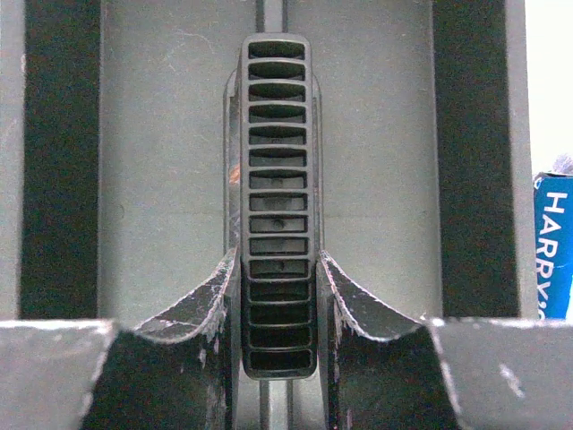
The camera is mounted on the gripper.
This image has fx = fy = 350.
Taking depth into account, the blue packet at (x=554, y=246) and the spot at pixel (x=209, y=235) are 0.190 m apart.
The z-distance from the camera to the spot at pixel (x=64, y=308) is 0.152 m.
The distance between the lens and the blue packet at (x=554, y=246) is 0.190 m.
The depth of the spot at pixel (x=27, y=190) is 0.131 m.
